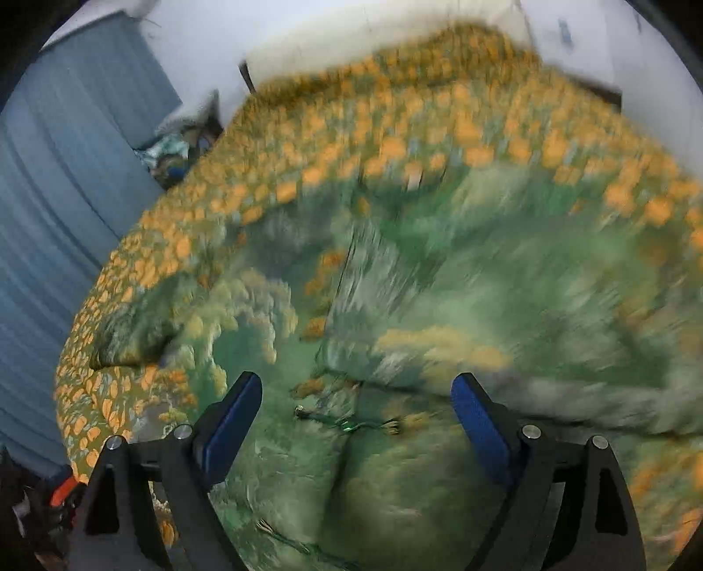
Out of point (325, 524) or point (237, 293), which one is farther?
point (237, 293)

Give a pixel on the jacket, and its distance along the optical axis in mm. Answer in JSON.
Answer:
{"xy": [440, 308], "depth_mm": 169}

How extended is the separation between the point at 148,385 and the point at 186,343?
88 mm

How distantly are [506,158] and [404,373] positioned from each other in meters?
0.325

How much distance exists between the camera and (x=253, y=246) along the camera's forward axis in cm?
31.4

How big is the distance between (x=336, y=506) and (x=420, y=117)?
63.2cm

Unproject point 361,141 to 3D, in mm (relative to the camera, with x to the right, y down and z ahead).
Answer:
(21, -315, 459)

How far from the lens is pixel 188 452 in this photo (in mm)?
59

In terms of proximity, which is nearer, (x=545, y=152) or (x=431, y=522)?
(x=431, y=522)

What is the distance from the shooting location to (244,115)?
4.229 feet

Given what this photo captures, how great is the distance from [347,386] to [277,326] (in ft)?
0.299

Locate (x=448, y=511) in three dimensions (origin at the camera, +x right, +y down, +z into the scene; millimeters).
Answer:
(50, 108, 102)

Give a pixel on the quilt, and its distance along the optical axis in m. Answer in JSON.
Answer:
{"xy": [396, 145], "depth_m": 0.392}

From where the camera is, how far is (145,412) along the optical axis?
0.762 feet

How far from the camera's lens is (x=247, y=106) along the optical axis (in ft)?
4.195

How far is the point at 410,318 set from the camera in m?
0.174

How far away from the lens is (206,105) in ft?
4.954

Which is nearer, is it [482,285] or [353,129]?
[482,285]

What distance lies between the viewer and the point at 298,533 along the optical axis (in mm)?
115
